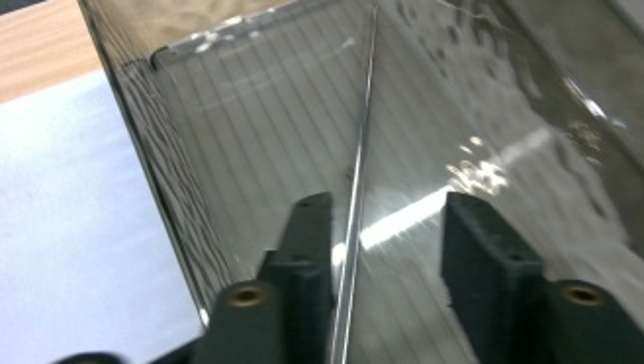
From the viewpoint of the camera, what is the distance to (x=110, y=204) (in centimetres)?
22.8

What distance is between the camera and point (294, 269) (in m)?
0.077

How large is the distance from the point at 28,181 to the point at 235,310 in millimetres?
222

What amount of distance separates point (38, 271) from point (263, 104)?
140 mm

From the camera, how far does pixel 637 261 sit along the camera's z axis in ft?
0.646

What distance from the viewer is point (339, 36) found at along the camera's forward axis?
0.262 meters

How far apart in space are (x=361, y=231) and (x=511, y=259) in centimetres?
13.9

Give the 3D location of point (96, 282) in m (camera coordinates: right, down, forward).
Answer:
(-0.108, 0.049, 0.212)

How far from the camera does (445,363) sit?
7.24 inches

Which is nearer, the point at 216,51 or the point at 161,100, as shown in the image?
the point at 161,100

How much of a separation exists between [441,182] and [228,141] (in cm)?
11.7

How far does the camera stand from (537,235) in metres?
0.204

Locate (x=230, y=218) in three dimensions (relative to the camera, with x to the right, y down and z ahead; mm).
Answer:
(-46, 19, 219)

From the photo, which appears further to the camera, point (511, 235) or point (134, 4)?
point (134, 4)

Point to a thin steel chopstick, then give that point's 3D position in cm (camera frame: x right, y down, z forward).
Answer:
(359, 173), at (2.0, -0.4, 22.4)

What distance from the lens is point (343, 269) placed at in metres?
0.204

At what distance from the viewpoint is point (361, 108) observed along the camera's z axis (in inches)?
9.46

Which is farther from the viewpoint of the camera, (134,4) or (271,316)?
(134,4)
